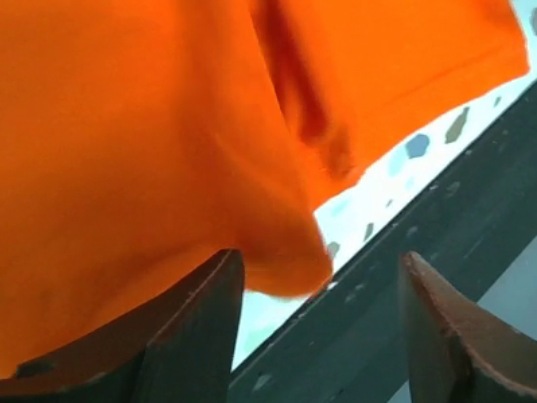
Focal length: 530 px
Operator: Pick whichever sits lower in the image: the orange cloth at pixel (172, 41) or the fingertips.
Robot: The fingertips are lower in the image.
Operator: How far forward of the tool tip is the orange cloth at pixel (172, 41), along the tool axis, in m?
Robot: The orange cloth at pixel (172, 41): 0.028 metres.
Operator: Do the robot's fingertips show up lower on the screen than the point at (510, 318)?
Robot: No.
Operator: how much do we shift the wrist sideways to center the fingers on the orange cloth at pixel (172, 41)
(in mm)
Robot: From here, 34 millimetres left.
